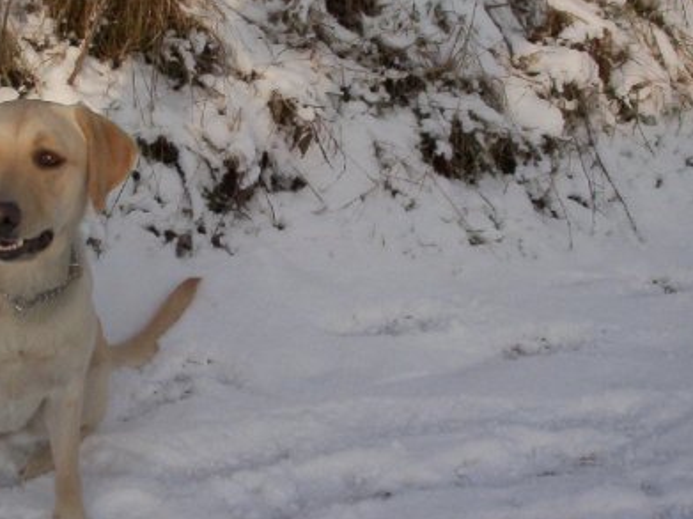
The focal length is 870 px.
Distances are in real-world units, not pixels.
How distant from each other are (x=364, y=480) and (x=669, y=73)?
349 centimetres

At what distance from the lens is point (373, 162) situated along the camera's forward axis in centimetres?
439

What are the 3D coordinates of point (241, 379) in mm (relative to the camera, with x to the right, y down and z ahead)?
(-410, 472, 3368)

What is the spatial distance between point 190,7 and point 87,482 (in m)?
2.51

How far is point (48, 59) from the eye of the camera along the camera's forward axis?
397 centimetres

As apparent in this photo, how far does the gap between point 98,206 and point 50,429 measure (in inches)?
28.7

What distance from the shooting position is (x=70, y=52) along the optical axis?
401 centimetres

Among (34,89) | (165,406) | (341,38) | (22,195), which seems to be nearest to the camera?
(22,195)

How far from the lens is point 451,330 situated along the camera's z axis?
3764 mm

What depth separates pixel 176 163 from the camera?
4007 millimetres

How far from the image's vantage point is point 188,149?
13.2 ft

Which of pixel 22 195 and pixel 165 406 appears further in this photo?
pixel 165 406

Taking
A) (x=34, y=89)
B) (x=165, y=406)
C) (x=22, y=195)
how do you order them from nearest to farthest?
(x=22, y=195) → (x=165, y=406) → (x=34, y=89)

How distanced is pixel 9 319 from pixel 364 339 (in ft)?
5.47

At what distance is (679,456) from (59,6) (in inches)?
130

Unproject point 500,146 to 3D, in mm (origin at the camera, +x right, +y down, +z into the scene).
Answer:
(806, -597, 4655)

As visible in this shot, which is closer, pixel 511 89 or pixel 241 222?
pixel 241 222

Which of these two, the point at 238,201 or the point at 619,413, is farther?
the point at 238,201

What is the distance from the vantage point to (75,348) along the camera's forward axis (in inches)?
96.9

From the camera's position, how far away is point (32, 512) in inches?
101

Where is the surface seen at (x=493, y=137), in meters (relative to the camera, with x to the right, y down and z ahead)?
(0.77, -0.64, 4.63)

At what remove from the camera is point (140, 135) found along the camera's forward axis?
13.0 ft

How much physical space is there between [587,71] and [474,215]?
1191 millimetres
